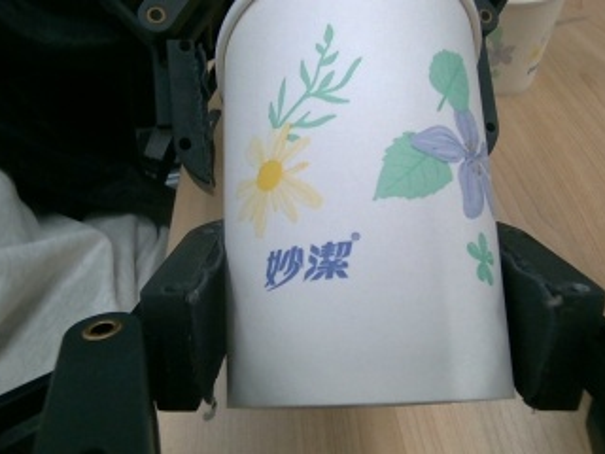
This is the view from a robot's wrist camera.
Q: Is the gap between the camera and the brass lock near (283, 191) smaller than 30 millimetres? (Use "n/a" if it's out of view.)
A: n/a
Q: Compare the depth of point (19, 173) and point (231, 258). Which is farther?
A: Point (19, 173)
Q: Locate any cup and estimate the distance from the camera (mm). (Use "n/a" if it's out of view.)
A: (363, 216), 73 millimetres
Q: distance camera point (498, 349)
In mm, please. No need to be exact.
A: About 75 millimetres
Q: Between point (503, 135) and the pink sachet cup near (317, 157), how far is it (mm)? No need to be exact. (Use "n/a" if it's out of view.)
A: n/a
